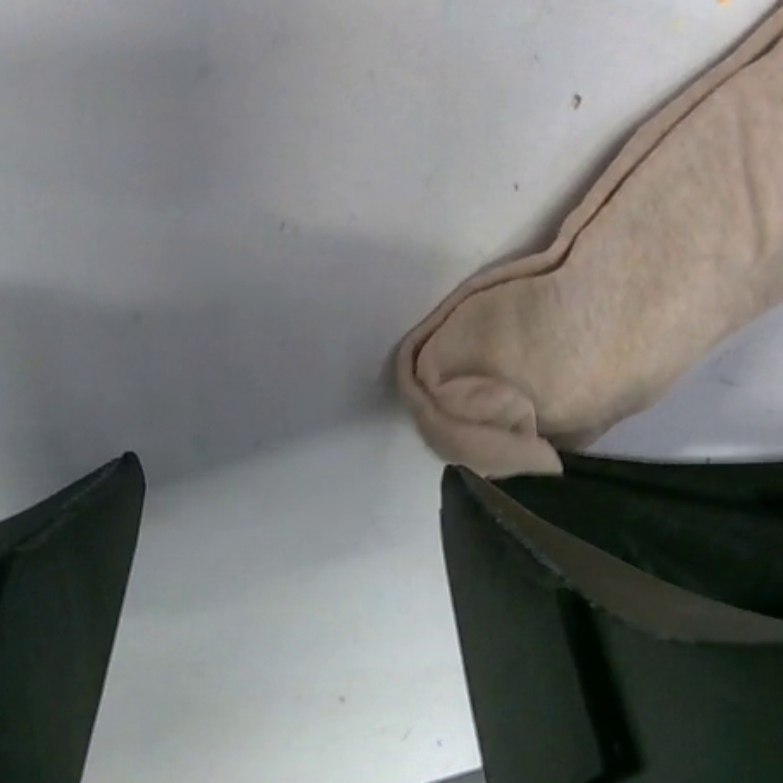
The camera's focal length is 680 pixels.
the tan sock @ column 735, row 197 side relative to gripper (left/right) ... right
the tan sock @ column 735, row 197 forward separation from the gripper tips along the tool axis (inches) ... 3.0
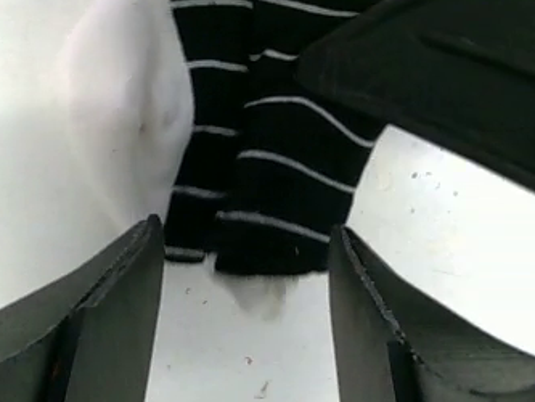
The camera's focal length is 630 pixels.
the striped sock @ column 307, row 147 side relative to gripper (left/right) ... right
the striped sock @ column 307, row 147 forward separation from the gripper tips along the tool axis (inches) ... 1.5
